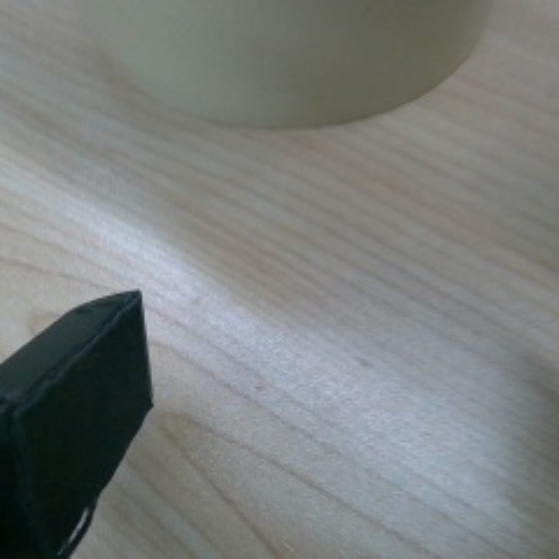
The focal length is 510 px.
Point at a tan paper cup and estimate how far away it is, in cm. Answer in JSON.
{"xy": [257, 64], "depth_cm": 12.5}
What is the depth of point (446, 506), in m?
0.10
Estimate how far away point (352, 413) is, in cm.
10.7
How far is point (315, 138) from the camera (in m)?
0.14
